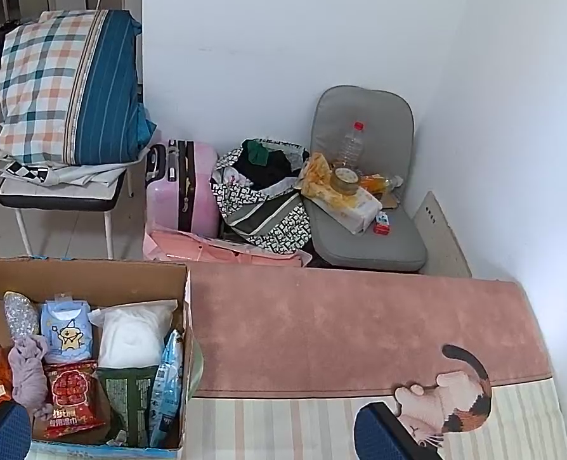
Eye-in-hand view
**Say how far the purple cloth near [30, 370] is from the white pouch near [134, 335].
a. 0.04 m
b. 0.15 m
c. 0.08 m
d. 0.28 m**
b

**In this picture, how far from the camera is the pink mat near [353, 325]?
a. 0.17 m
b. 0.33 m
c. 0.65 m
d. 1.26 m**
c

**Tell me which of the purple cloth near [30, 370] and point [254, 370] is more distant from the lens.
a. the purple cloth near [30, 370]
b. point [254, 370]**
b

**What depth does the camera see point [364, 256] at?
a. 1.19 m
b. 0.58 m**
a

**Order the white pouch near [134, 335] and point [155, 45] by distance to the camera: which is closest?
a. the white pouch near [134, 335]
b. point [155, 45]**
a

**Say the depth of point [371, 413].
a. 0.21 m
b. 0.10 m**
b

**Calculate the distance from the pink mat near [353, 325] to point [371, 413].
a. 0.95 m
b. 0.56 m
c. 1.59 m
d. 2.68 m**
b

